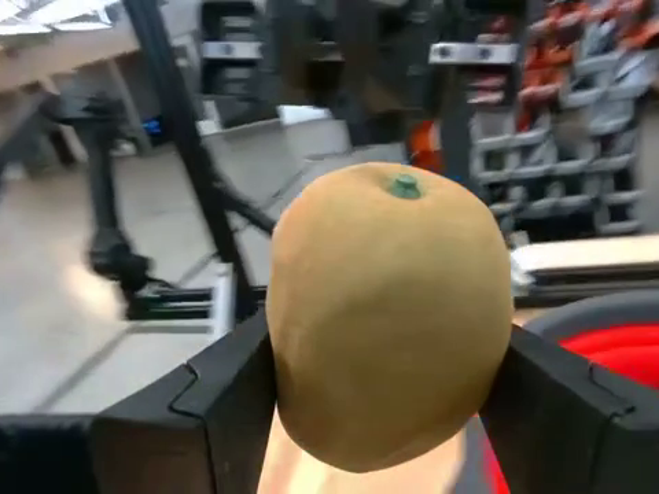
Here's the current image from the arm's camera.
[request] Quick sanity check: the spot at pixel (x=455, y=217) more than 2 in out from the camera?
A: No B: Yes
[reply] B
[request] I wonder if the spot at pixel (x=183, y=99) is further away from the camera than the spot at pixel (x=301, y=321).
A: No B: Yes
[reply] B
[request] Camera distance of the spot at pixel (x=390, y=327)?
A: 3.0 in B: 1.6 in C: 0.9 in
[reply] A
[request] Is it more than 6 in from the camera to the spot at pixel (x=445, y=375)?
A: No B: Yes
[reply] A
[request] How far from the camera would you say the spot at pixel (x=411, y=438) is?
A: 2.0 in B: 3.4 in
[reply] B
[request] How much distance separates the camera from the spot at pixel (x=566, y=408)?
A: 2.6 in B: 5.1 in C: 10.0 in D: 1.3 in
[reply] A
